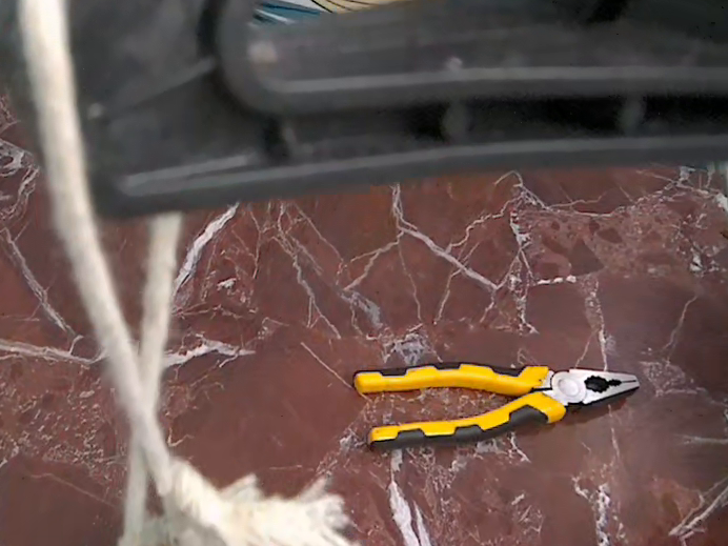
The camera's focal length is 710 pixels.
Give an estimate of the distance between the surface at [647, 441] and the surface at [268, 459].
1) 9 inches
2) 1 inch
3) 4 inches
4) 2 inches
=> 1) 9 inches
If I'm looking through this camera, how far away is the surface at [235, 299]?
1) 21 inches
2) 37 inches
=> 1) 21 inches
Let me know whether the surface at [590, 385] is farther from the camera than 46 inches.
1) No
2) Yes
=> 1) No
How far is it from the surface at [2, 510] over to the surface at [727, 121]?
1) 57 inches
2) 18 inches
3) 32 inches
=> 2) 18 inches
